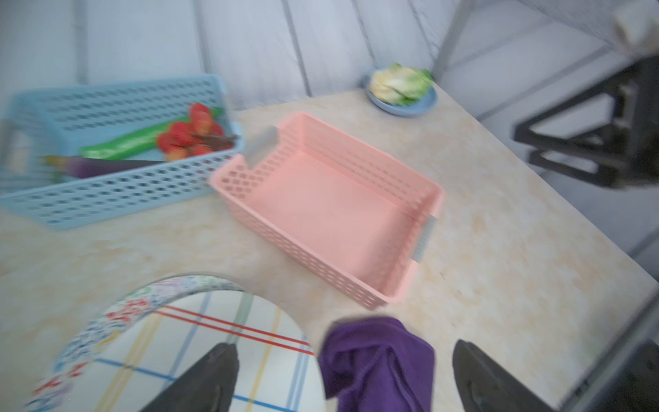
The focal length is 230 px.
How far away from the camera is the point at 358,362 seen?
0.261 metres

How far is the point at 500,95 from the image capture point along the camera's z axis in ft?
1.976

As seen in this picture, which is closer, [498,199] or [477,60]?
[498,199]

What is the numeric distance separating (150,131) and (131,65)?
0.356ft

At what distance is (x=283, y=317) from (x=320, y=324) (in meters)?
0.058

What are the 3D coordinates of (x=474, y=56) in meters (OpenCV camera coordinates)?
(0.376, -0.399, 0.620)

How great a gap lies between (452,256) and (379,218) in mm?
135

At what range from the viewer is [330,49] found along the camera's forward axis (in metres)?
0.561

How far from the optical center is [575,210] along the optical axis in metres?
0.496

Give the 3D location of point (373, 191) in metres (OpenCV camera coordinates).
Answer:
(0.073, -0.040, 0.428)

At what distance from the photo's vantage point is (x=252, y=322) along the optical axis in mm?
271

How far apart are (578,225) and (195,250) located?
71.6 cm

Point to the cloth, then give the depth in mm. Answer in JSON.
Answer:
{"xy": [378, 360], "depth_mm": 260}

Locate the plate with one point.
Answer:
(214,339)

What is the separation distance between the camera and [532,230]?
0.448 m

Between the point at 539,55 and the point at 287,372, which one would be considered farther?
the point at 539,55

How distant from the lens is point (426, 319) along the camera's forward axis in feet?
1.085

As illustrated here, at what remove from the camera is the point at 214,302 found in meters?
0.280

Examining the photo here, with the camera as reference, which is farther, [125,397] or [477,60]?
[477,60]
